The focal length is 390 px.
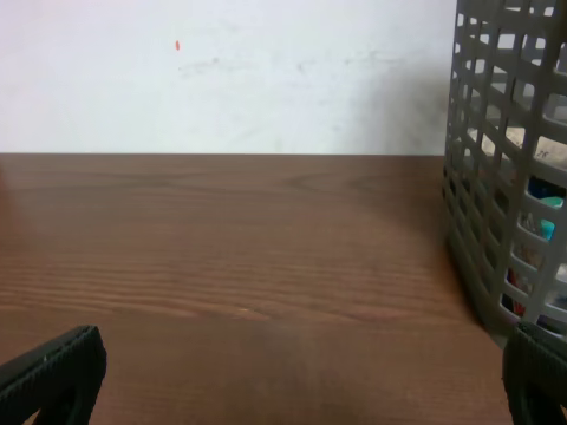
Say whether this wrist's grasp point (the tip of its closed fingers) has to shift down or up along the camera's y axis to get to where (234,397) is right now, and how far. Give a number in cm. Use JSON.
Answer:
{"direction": "down", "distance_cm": 9.3}

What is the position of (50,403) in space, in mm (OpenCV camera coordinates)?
(-51, 41, 82)

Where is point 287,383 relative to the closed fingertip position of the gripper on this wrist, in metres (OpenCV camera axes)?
(0.004, 0.087, 0.176)

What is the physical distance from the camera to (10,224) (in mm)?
462

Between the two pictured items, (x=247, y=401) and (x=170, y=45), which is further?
(x=170, y=45)

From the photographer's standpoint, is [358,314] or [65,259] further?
[65,259]

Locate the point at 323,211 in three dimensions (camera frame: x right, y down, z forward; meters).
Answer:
(0.048, -0.001, 0.467)

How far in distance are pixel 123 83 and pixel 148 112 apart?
5.5cm

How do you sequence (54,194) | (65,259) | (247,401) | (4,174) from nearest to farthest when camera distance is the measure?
(247,401) → (65,259) → (54,194) → (4,174)

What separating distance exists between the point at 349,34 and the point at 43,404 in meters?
0.551

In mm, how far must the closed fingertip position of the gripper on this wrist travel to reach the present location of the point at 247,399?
193

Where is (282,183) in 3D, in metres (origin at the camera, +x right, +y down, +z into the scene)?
(-0.001, -0.040, 0.536)

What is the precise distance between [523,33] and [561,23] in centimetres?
3.4

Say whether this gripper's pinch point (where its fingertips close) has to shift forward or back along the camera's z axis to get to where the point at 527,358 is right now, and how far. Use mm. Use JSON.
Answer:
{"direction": "back", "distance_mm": 20}

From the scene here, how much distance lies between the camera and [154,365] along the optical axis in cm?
28.7

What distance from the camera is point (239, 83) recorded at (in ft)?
1.881

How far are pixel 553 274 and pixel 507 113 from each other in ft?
0.324

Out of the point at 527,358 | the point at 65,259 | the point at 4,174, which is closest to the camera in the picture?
the point at 527,358

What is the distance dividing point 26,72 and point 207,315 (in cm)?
52.4

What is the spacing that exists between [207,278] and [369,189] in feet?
0.837

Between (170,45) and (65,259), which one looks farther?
(170,45)

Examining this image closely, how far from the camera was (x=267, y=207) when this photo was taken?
0.482 m

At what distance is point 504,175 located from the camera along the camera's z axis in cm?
24.1

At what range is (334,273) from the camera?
37.2 cm

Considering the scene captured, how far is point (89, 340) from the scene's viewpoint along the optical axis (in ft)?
0.302

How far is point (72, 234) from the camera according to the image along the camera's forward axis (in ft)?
1.448

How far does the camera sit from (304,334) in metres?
0.308
